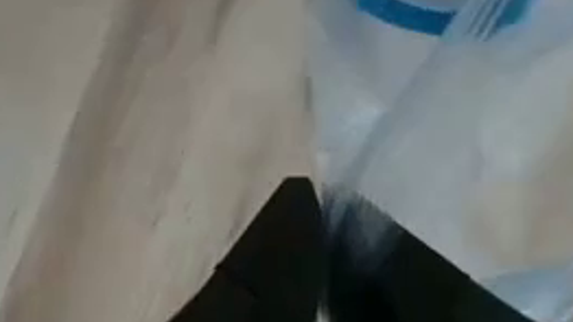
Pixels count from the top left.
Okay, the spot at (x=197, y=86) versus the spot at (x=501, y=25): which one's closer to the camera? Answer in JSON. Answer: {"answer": "spot at (x=197, y=86)"}
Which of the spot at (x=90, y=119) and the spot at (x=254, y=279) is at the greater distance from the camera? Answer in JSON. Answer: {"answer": "spot at (x=90, y=119)"}
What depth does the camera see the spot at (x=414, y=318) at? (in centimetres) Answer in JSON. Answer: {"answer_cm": 6.9}
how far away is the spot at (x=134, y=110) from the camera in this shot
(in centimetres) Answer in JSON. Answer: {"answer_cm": 22.1}
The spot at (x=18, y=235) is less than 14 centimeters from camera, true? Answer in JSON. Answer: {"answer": false}
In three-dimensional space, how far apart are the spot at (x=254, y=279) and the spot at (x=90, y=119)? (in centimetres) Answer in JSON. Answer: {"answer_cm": 15.6}
